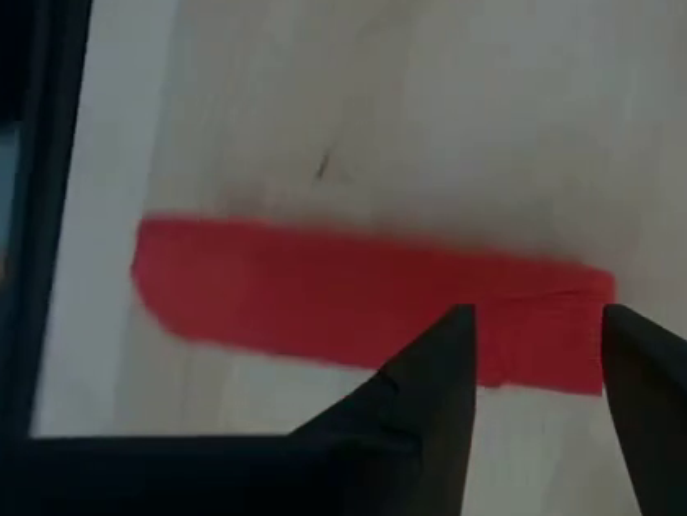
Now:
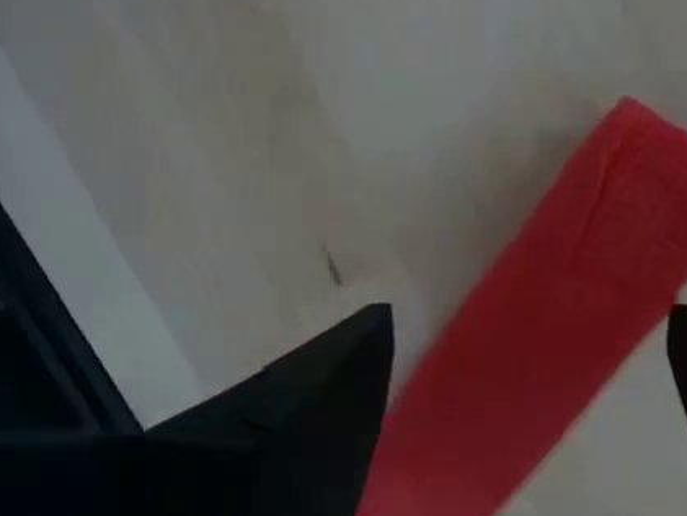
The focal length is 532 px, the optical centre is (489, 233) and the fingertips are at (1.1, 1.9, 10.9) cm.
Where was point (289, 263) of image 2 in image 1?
[296, 132]
